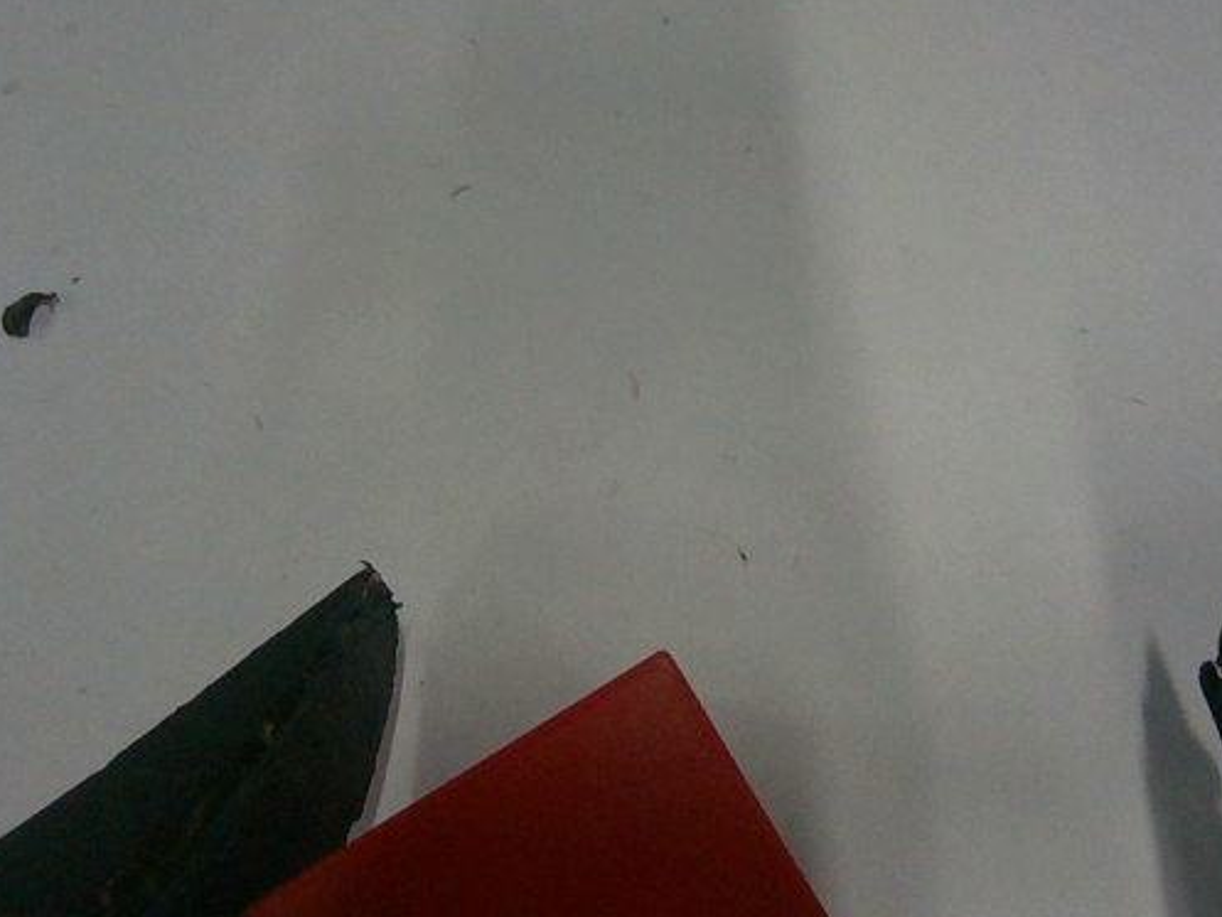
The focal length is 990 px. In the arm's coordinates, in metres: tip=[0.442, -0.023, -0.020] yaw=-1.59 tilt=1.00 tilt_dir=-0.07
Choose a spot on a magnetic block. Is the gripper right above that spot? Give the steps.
Magnetic block: at (566, 842)
Going straight down, the gripper lands at: (791, 635)
Error right in the picture ≈ -0.021 m
Error up in the picture ≈ -0.023 m
Picture right, in the arm's axes = (cos(yaw), sin(yaw)) = (cos(-1.59), sin(-1.59)) = (-0.019, -1.000)
Picture up, in the arm's axes = (-sin(yaw), cos(yaw)) = (1.000, -0.019)
Move = error right × picture right + error up × picture up = -0.021 × (-0.019, -1.000) + (-0.023) × (1.000, -0.019) = (-0.023, 0.021) m
Target = tip + move = (0.442, -0.023) + (-0.023, 0.021) = (0.419, -0.002) m
Length of the move = √((-0.023)² + 0.021²) = 0.031 m
Lined up (within 0.02 m)? 0.031 ≥ 0.02, so no
